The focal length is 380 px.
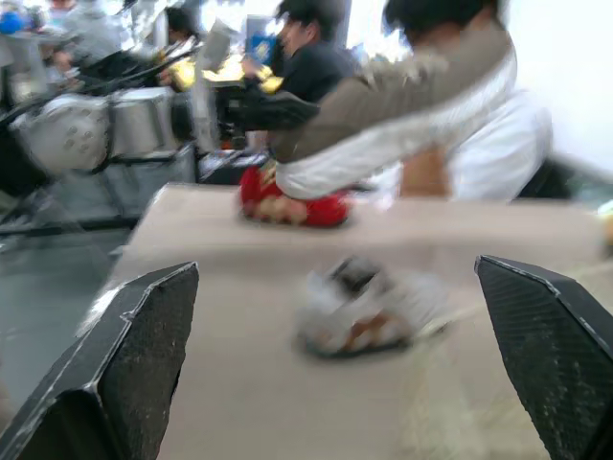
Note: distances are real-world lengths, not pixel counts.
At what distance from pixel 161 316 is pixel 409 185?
2.322ft

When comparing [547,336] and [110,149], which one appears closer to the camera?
[547,336]

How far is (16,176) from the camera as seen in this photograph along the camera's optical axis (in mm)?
331

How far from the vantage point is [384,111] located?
1.216ft

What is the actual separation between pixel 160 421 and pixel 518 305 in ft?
0.26

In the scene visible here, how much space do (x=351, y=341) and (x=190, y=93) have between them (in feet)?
0.90

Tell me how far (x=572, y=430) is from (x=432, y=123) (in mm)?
346

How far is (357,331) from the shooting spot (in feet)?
0.94

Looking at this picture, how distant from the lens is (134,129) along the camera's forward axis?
14.35 inches

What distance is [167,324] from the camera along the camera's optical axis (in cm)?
8.0

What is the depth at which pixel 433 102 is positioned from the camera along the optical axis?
370 mm

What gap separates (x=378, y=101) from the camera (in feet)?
1.21

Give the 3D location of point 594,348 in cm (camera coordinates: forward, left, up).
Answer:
(6.1, -4.7, -1.9)

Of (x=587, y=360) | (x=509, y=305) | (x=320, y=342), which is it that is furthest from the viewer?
(x=320, y=342)

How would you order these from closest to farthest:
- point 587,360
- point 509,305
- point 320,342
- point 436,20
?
point 587,360 → point 509,305 → point 320,342 → point 436,20

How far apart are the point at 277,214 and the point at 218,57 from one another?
213mm

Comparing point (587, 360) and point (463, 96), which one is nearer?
point (587, 360)

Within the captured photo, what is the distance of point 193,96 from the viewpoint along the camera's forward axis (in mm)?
353

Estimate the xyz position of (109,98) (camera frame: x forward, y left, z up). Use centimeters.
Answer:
(35.6, 18.9, 12.8)

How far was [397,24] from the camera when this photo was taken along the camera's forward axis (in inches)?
32.79

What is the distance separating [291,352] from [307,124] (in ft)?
0.72

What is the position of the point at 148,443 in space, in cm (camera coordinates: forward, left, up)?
(6.9, 2.9, -3.9)

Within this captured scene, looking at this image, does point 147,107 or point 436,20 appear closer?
point 147,107
